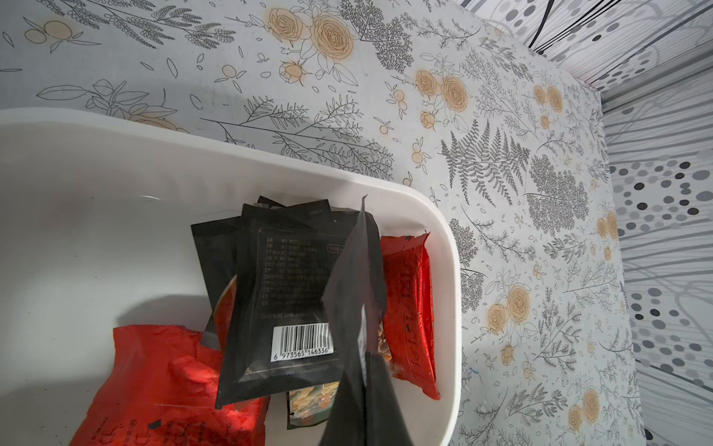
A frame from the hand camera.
1. Along the camera's depth axis, how much farther is the point at (x=401, y=330) than the point at (x=238, y=429)?
A: 66 millimeters B: 129 millimeters C: 92 millimeters D: 47 millimeters
D
2. Which one's further back, the point at (x=440, y=124) or the point at (x=255, y=252)?
A: the point at (x=440, y=124) B: the point at (x=255, y=252)
A
3. Hey, which is nearer the camera, the point at (x=650, y=306) or the white storage box at pixel (x=443, y=232)?
A: the white storage box at pixel (x=443, y=232) B: the point at (x=650, y=306)
A
